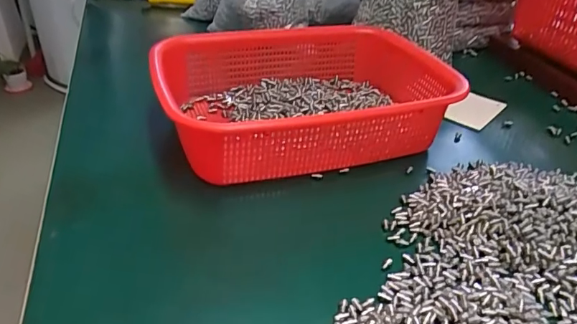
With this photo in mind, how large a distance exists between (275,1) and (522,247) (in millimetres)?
453

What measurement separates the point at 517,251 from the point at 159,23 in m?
0.778

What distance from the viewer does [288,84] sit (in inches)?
21.48

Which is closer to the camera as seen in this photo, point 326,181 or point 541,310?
point 541,310

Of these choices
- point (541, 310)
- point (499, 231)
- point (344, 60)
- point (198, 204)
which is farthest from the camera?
point (344, 60)

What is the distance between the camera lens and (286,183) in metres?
0.418

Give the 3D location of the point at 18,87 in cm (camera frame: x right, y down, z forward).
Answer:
(-142.1, -39.1, 241.6)

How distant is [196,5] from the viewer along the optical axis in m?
0.820

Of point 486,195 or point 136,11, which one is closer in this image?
point 486,195

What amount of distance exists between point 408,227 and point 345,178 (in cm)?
8.3

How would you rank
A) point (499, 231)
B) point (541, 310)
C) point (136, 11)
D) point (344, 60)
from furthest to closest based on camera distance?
1. point (136, 11)
2. point (344, 60)
3. point (499, 231)
4. point (541, 310)

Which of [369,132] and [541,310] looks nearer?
[541,310]

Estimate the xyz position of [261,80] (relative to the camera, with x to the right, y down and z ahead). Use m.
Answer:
(-0.032, -0.097, 0.548)

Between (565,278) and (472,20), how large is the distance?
0.474 metres

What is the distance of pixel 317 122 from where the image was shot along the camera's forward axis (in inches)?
14.60

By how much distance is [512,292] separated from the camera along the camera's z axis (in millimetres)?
314

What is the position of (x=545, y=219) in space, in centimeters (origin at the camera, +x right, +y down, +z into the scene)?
(19.7, 4.4, 35.3)

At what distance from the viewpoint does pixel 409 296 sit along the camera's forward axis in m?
0.311

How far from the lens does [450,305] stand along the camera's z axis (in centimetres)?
30.0

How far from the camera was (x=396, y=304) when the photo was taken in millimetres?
303

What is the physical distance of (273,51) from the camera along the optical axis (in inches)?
21.45

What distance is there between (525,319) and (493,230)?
0.255 feet

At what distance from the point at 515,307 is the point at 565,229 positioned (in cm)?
8.7
